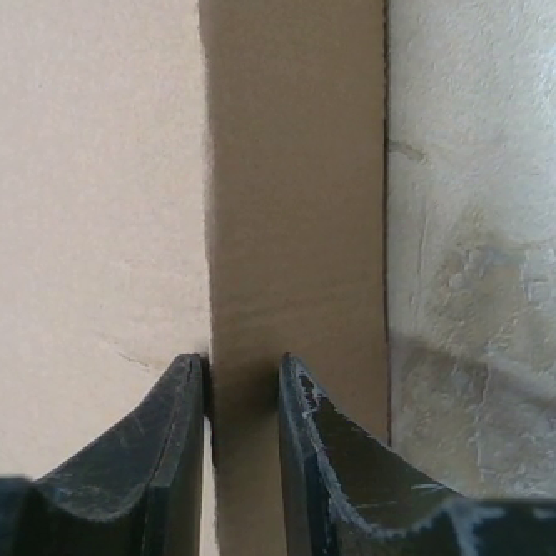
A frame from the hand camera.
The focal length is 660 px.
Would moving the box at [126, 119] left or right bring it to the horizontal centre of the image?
right

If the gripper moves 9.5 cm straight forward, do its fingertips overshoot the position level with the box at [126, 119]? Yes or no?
yes

